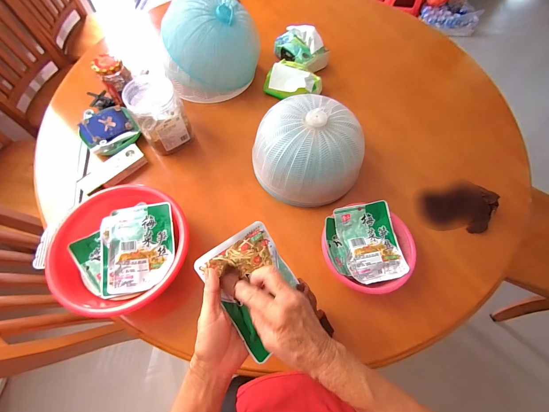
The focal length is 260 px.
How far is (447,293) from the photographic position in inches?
20.23

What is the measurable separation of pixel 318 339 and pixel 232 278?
0.409ft

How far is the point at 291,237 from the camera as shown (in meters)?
0.54

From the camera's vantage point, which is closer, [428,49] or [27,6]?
[428,49]

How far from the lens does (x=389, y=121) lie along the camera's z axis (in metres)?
0.70

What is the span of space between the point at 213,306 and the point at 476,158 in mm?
687

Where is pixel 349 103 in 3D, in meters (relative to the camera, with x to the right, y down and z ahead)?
(0.208, -0.282, 0.729)

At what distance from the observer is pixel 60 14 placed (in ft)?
4.22

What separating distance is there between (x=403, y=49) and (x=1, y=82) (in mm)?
1462

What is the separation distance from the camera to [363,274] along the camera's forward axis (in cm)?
48.8

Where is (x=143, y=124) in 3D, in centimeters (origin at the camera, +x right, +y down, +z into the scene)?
(-28.2, -17.4, 56.7)

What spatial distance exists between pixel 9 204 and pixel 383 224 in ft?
4.50

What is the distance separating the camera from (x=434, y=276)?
1.713 ft

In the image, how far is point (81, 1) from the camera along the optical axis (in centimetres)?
140.4

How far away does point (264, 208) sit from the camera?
57.3 centimetres

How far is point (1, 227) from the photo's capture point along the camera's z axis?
0.58 m

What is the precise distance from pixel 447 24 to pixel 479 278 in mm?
2286

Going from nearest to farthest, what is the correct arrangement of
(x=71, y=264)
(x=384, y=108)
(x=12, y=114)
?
(x=71, y=264) < (x=384, y=108) < (x=12, y=114)

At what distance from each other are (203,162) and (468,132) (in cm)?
66.0

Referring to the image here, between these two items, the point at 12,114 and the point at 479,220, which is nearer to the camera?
the point at 479,220

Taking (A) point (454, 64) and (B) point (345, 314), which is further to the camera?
(A) point (454, 64)

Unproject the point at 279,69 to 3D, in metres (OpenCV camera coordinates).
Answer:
(0.013, -0.338, 0.654)

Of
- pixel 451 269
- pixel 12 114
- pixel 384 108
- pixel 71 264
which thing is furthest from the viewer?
pixel 12 114
